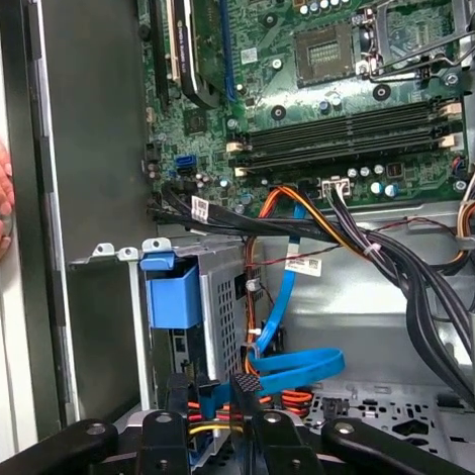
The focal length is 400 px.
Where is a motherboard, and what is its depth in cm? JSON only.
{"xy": [311, 91], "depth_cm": 31.0}
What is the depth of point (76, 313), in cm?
26.1
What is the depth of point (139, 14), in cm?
37.2
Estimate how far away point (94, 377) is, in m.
0.271
